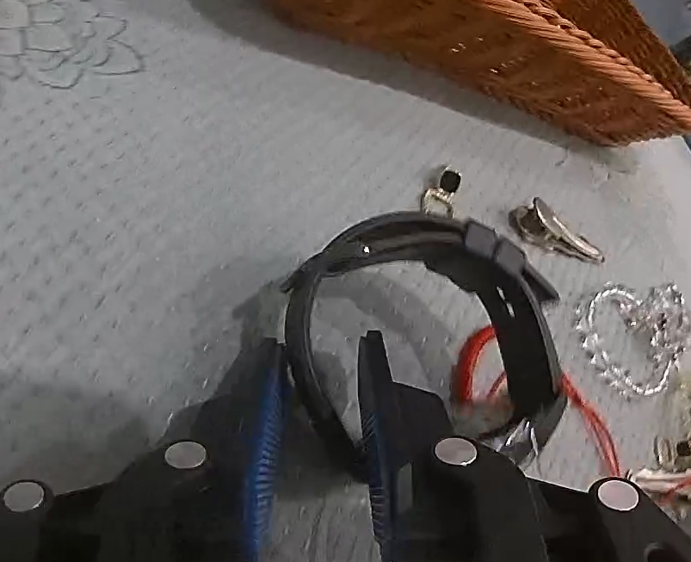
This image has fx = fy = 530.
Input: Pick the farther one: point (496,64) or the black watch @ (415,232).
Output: point (496,64)
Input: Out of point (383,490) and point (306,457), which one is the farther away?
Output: point (306,457)
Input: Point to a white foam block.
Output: No white foam block in this image
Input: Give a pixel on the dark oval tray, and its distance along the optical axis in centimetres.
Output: Not in view
